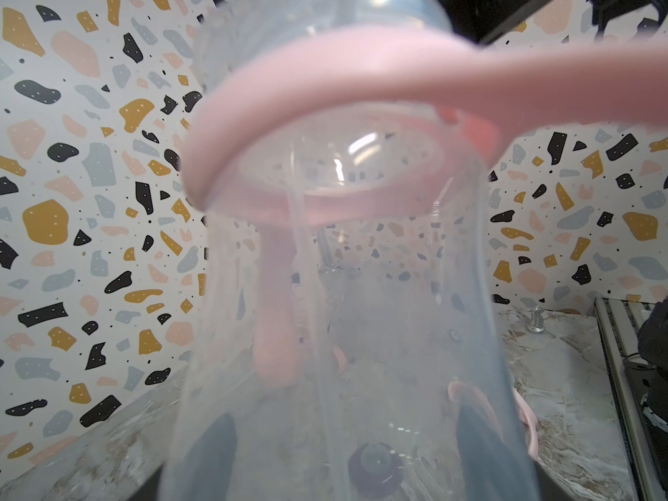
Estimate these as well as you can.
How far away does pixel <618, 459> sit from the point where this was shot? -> 12 inches.
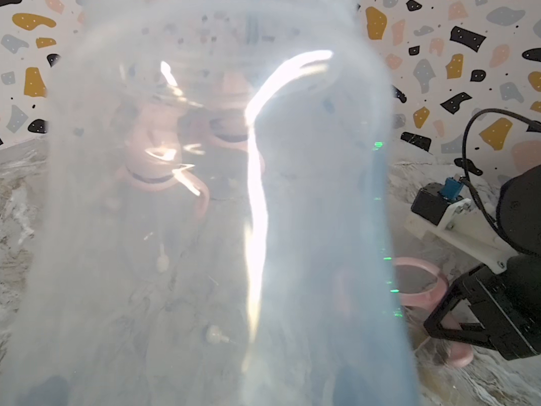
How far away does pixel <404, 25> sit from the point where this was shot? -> 28 inches.
